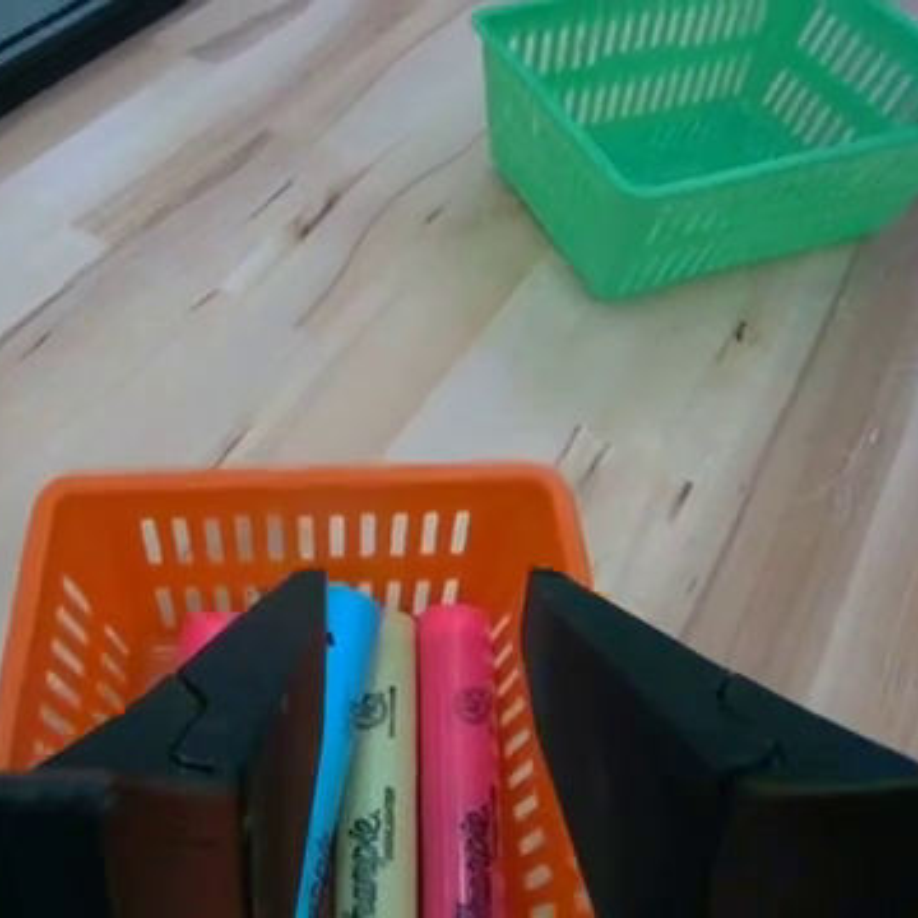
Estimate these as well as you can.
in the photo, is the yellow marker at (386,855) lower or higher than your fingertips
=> lower
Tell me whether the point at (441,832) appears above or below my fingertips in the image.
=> below
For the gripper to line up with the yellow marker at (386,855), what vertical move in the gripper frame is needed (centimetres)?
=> 8 down
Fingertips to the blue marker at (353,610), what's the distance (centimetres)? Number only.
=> 7
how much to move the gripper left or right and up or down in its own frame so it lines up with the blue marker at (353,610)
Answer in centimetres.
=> 1 left and 4 down
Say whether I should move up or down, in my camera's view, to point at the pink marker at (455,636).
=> down
